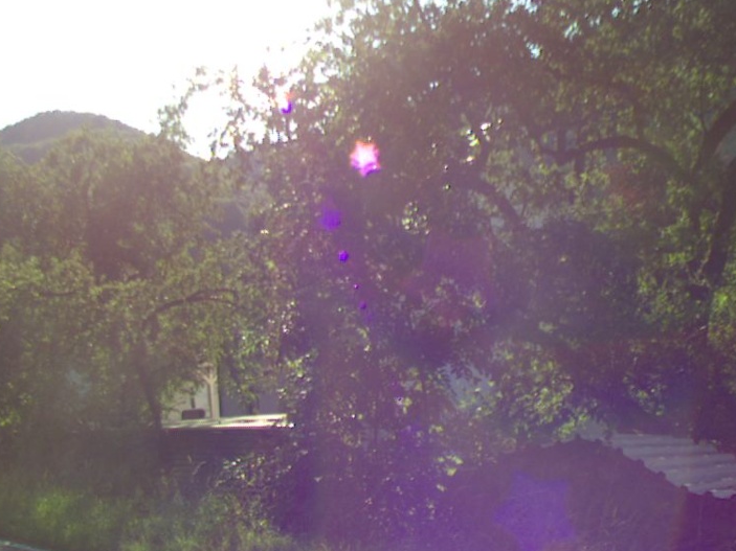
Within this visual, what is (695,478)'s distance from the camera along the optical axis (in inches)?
316

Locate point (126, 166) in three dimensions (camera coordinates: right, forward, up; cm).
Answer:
(-473, 2066, 206)

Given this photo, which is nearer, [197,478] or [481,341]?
[481,341]

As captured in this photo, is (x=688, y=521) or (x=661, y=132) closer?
(x=688, y=521)

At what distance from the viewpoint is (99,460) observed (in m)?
14.2

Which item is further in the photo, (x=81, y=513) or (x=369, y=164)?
(x=81, y=513)

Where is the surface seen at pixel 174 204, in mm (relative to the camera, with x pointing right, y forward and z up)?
(-4003, 21888, 1420)

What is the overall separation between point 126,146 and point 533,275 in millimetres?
14062

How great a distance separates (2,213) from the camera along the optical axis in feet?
76.4

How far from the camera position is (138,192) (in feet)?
67.2

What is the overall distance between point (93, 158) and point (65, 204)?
1.05 metres

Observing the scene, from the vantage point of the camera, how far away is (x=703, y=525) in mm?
7847

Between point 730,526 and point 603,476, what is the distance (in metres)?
1.09

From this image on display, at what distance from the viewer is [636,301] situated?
9.54 metres

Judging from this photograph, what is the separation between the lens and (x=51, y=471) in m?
13.3

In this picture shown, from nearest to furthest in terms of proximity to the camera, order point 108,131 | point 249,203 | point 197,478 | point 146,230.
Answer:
point 249,203
point 197,478
point 108,131
point 146,230

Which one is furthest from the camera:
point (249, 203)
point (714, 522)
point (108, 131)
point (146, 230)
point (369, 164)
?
point (146, 230)

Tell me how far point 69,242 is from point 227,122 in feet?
37.3

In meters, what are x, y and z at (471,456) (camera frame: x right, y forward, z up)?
(0.96, 9.48, -1.62)

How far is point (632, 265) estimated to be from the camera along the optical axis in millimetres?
7183

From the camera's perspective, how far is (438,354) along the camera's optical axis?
8.86 m

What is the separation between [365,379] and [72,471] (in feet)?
14.9

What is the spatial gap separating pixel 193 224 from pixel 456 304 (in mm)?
14500
